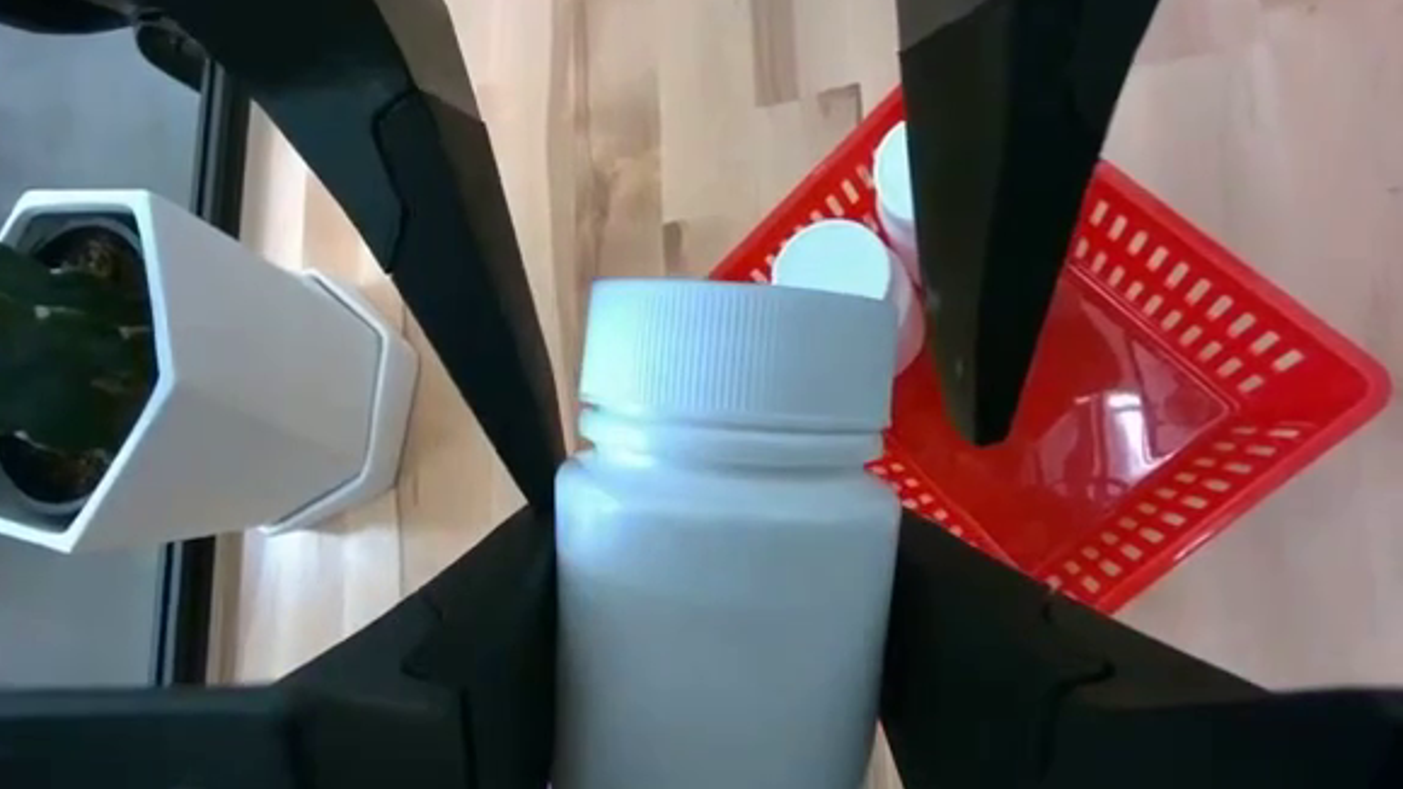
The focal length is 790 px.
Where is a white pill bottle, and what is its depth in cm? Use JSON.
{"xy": [731, 550], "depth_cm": 7.8}
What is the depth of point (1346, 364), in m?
0.201
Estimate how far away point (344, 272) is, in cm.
42.6
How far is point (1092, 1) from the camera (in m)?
0.080
